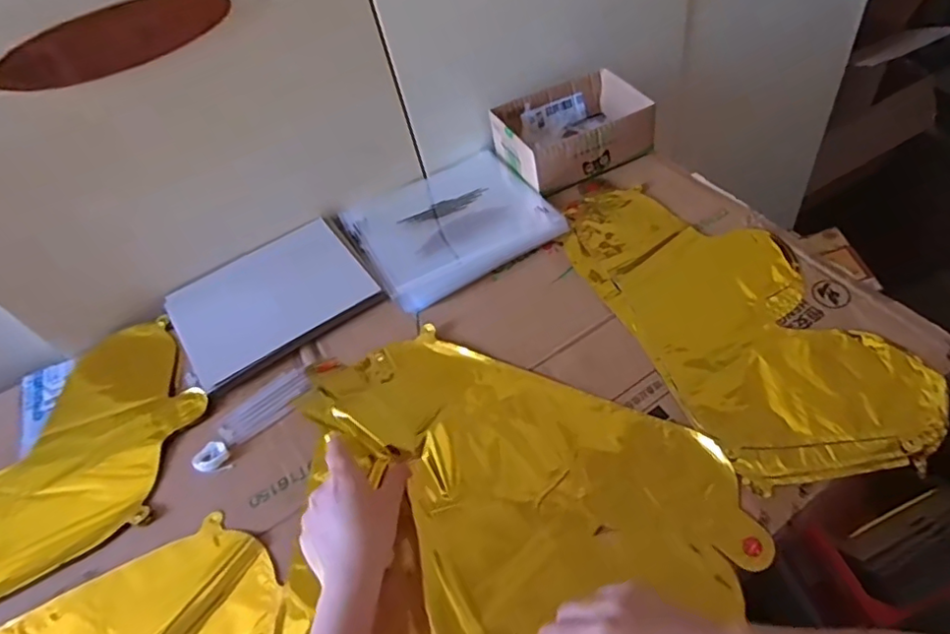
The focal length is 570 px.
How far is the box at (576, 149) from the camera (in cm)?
75.2
